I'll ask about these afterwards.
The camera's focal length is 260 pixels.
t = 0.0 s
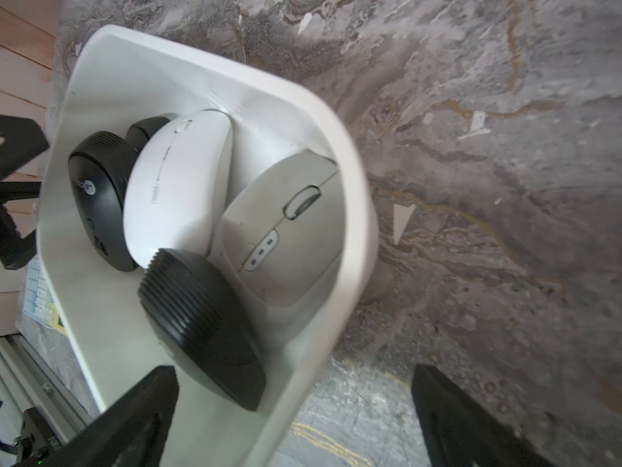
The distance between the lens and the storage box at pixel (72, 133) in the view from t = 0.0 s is 181 mm.
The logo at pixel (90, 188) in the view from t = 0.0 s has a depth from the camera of 156 mm.
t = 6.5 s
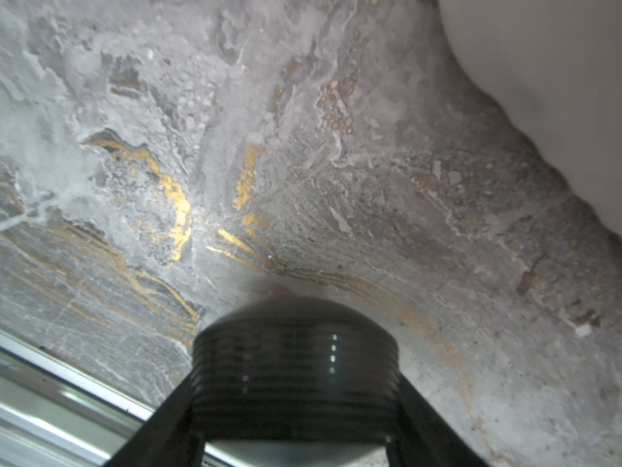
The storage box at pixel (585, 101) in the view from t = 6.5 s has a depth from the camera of 91 mm.
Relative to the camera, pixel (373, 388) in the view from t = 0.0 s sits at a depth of 133 mm.
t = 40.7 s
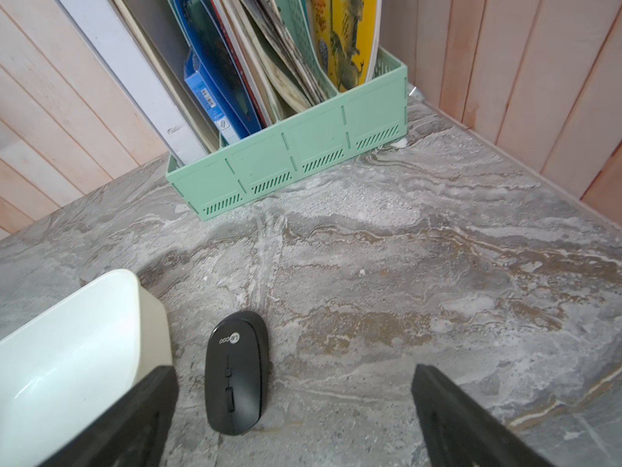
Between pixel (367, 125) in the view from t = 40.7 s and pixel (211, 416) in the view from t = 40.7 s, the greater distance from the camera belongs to pixel (367, 125) in the view from t = 40.7 s.
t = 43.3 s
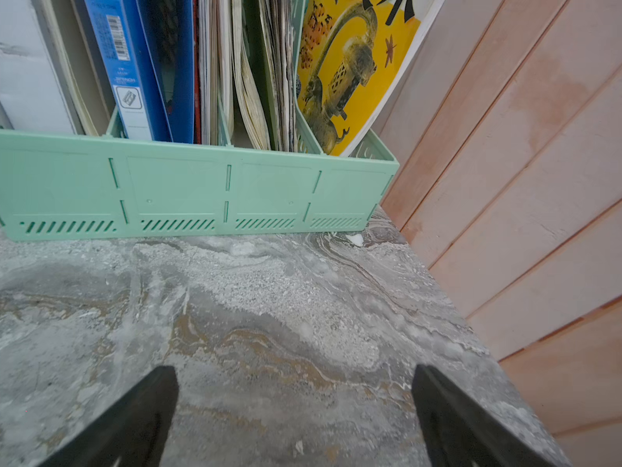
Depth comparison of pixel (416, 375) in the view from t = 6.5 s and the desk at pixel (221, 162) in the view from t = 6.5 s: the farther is pixel (416, 375) in the view from t = 6.5 s.
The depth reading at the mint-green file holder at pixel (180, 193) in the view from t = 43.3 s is 208 mm.
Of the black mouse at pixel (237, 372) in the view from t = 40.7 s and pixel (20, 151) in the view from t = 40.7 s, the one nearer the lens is the black mouse at pixel (237, 372) in the view from t = 40.7 s.
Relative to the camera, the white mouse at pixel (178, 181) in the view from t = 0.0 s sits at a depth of 133 mm.
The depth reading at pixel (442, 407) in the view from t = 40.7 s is 86 mm.
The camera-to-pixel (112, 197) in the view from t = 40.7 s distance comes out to 531 mm.
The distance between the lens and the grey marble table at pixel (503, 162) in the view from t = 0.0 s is 114 mm.
